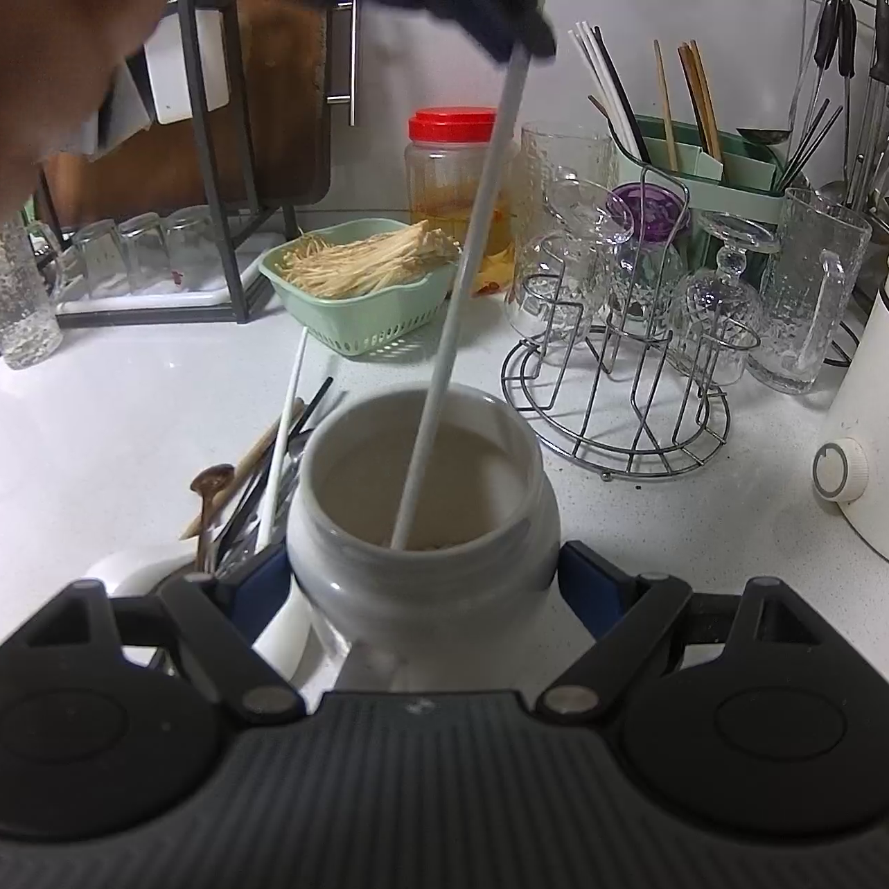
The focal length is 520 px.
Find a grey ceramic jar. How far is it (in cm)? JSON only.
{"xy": [421, 555], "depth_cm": 10.6}
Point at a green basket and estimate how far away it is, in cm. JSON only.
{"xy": [366, 285], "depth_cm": 36.1}
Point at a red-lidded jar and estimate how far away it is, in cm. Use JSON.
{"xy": [456, 174], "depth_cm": 39.3}
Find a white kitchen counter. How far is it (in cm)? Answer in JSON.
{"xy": [68, 416], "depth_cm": 35.5}
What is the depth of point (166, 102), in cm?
31.9
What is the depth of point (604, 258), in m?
0.304
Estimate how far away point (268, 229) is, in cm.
54.7
